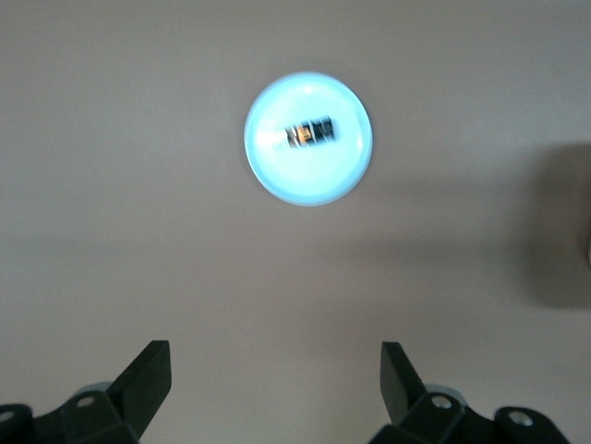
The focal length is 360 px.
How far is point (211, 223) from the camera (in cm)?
57.9
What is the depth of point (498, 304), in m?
0.572
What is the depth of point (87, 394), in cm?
10.5
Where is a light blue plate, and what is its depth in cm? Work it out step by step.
Pixel: (310, 175)
Endpoints: (308, 72), (308, 204)
Apparent span = 204 - 72 = 132 px
Physical span: about 19.1 cm
Depth = focal length * physical span / apparent span = 360 * 19.1 / 132 = 52.1 cm
